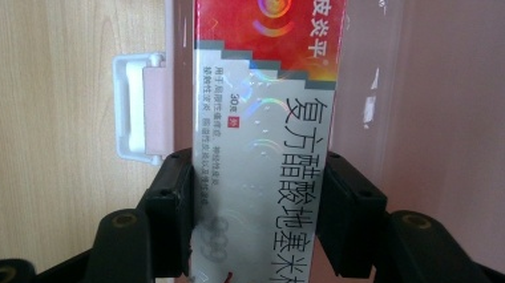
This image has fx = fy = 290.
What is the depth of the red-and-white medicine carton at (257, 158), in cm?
7.5
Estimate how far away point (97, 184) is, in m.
0.25
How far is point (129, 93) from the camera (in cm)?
12.6
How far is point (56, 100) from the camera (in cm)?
23.3
